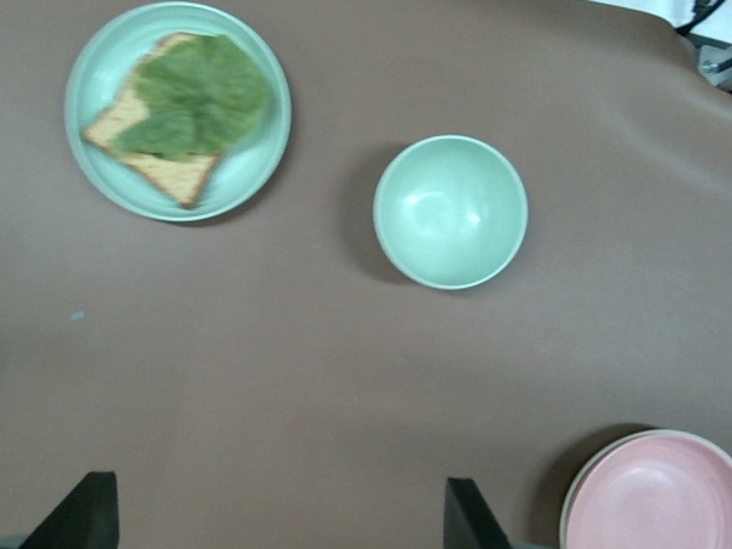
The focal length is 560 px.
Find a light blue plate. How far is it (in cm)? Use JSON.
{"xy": [109, 55], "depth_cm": 51.2}
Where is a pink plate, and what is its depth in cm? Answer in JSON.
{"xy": [661, 506], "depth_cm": 54.1}
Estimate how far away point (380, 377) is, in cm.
54.1
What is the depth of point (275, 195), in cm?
53.3
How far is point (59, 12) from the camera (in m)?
0.521
